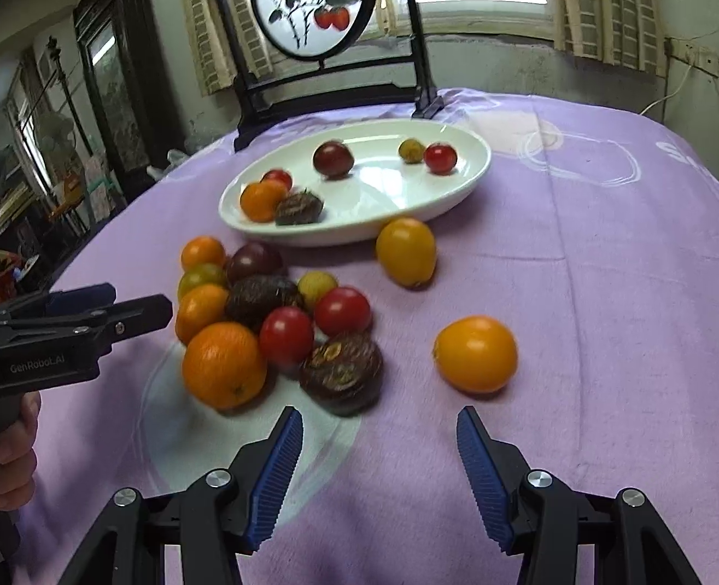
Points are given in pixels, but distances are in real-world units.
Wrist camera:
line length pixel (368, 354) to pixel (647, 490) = 15 cm.
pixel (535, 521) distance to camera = 6 cm.
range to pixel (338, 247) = 25 cm.
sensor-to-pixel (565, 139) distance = 33 cm.
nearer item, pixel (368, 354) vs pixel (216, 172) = Pixel (368, 354).
